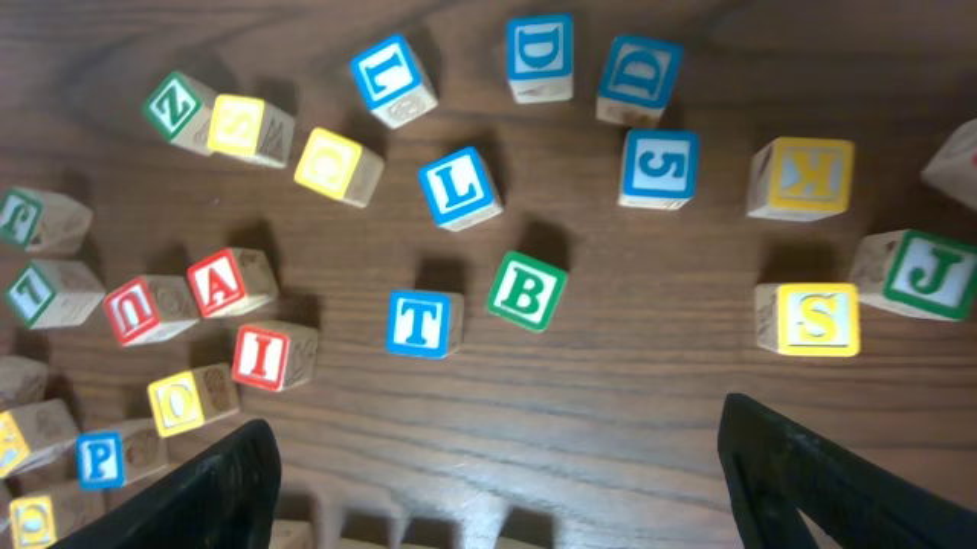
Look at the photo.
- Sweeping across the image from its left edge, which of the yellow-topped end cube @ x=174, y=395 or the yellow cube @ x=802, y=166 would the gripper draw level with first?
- The yellow-topped end cube
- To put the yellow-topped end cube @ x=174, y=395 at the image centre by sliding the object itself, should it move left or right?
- Right
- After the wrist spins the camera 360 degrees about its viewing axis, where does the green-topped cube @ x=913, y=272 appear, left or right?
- Right
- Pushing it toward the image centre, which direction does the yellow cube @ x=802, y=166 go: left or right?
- Left
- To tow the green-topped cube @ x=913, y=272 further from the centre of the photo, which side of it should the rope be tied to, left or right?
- Right
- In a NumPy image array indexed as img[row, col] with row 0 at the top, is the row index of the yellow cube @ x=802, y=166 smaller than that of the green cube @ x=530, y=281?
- Yes
